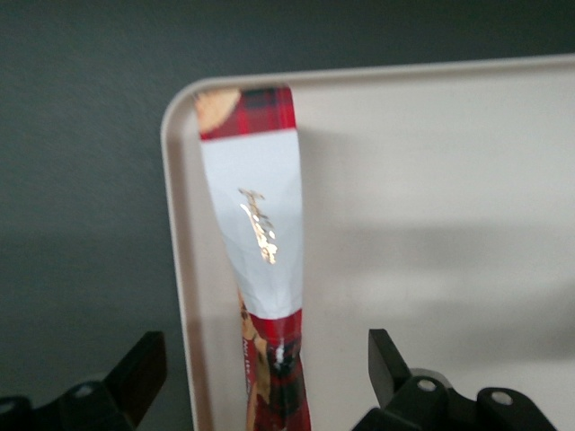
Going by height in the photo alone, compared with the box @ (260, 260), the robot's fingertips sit lower.
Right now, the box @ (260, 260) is 1.5 inches from the gripper tips.
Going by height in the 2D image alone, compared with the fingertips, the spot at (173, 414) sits lower.
